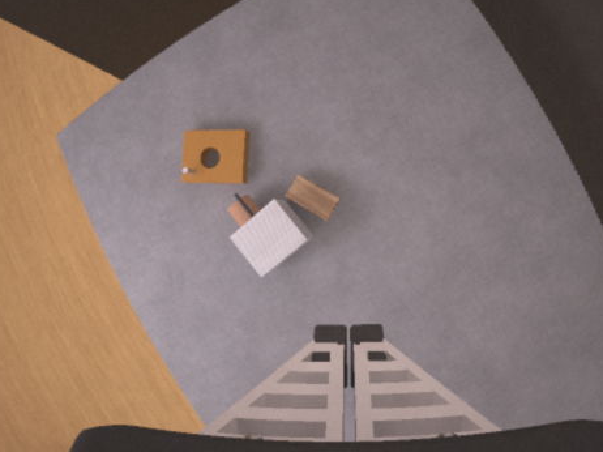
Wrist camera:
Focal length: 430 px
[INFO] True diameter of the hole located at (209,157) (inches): 1 inch
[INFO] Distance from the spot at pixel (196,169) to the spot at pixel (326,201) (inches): 6 inches
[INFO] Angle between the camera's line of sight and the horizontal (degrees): 81°
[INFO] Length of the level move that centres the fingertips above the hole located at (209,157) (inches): 8 inches
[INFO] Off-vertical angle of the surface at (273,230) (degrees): 90°
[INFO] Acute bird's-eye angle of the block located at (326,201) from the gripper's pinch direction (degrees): 31°
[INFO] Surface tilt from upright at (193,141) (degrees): 90°
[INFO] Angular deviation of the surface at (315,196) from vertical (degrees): 90°
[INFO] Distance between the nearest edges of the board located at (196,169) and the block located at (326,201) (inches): 2 inches
